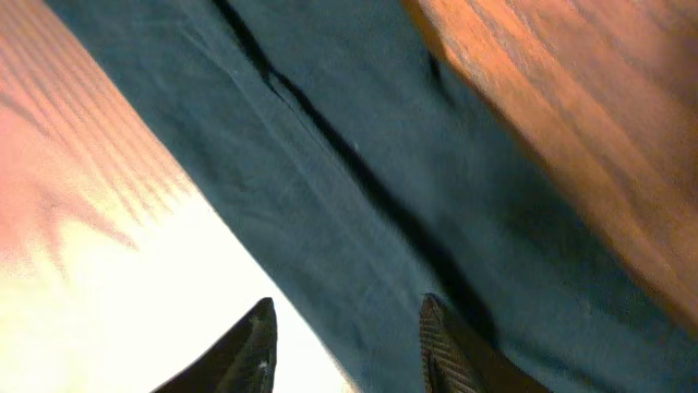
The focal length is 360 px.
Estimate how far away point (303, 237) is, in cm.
18.8
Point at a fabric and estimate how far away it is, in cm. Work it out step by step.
Location: (360, 169)
Endpoints: (275, 280), (480, 101)
Size in pixels = sqrt((480 - 275)**2 + (280 - 101)**2) = 272 px
True size ~ 13.8 cm
Distance from the camera = focal length * true size / size in pixels = 360 * 13.8 / 272 = 18.3 cm
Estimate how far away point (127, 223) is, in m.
0.222
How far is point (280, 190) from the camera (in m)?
0.189
